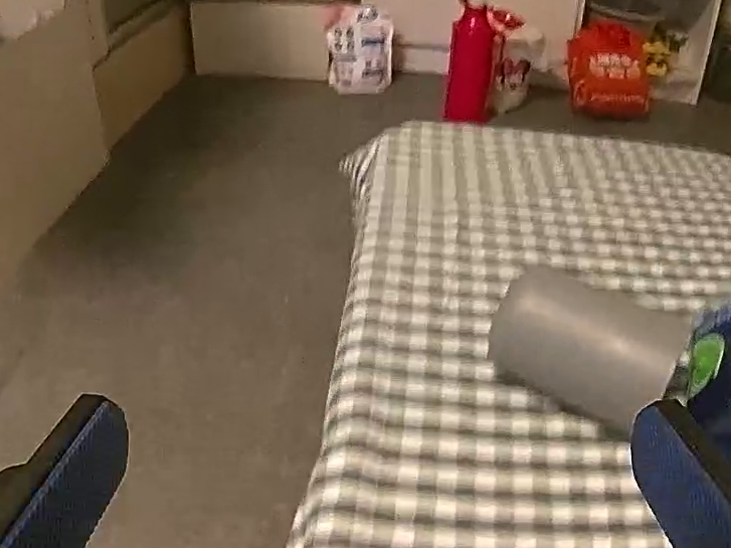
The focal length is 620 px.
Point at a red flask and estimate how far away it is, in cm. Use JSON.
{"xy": [470, 75], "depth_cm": 162.9}
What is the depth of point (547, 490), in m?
0.30
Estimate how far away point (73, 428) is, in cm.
9.0
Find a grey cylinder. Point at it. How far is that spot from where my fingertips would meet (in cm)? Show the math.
Where the fingertips would meet: at (377, 389), depth ≈ 13.1 cm
Grey cylinder: at (581, 344), depth ≈ 30.5 cm
Ahead = object depth - fingertip depth = 30.5 - 13.1 = 17.4 cm
Right of the fingertips ≈ 10.6 cm
Down from the fingertips ≈ 2.6 cm
Total distance = √(ahead² + right² + down²) = √(17.4² + 10.6² + 2.6²) = 20.5 cm
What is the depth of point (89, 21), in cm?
137.0
